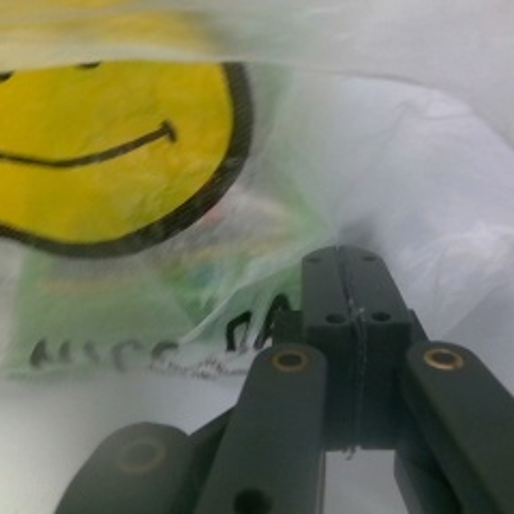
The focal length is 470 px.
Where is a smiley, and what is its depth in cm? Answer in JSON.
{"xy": [82, 187], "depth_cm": 17.0}
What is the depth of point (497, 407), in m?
0.067
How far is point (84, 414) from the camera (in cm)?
16.7
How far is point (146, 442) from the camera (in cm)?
6.4
